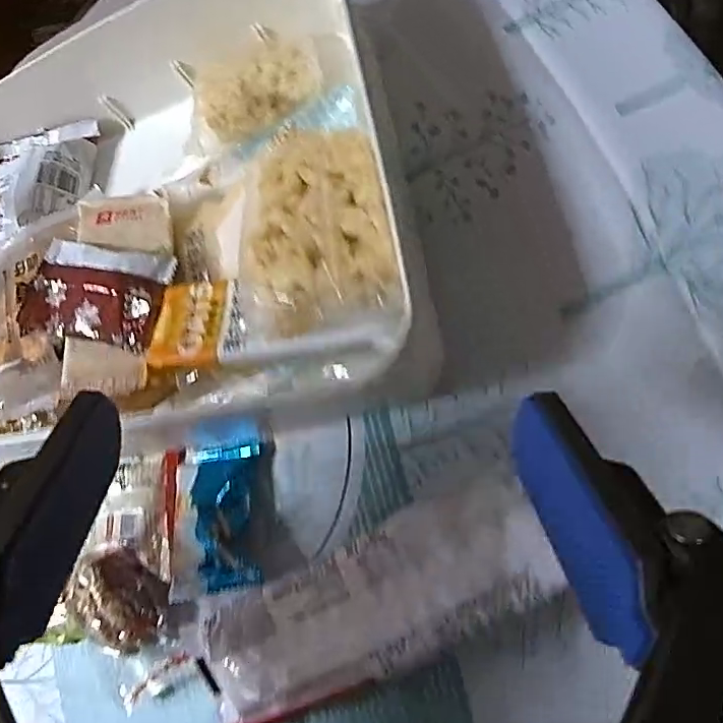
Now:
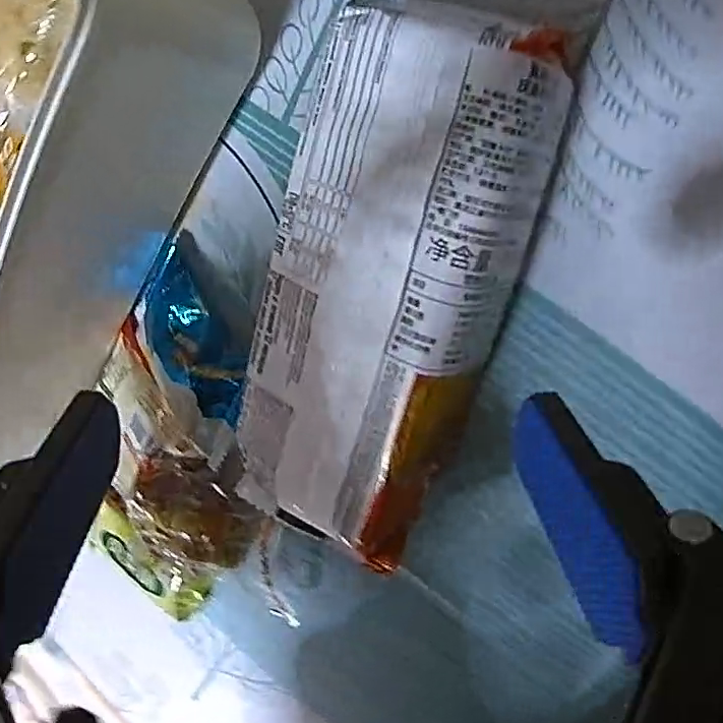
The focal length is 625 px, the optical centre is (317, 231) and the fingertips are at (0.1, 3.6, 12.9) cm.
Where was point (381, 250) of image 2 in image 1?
[410, 608]
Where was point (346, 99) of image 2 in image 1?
[462, 510]
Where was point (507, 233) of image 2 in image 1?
[475, 644]
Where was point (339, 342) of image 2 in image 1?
[344, 629]
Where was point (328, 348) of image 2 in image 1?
[334, 625]
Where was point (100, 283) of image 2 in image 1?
[186, 430]
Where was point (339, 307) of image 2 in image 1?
[358, 612]
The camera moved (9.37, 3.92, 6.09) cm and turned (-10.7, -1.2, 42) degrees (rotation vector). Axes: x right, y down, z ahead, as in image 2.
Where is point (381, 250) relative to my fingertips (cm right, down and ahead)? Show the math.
Same point in image 1: (410, 608)
Lens distortion: too large to triangulate
Depth ≈ 15.3 cm
Right of the camera = (x - centre x) * depth / focal length = (381 - 317) * 15.3 / 625 = 1.6 cm
Down from the camera = (y - centre y) * depth / focal length = (250 - 231) * 15.3 / 625 = 0.5 cm
Offset = (right, down, depth) - fingertips = (1.6, 0.5, 15.3) - (0.1, 3.6, 12.9) = (1.5, -3.1, 2.4) cm
Between the fingers? no
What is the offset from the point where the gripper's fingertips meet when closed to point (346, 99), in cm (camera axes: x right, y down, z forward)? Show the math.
Same point in image 1: (462, 510)
Lens distortion: too large to triangulate
Depth ≈ 15.7 cm
Right of the camera = (x - centre x) * depth / focal length = (346 - 317) * 15.7 / 625 = 0.7 cm
Down from the camera = (y - centre y) * depth / focal length = (99 - 231) * 15.7 / 625 = -3.3 cm
Offset = (right, down, depth) - fingertips = (0.7, -3.3, 15.7) - (0.1, 3.6, 12.9) = (0.6, -6.9, 2.8) cm
Between the fingers? no
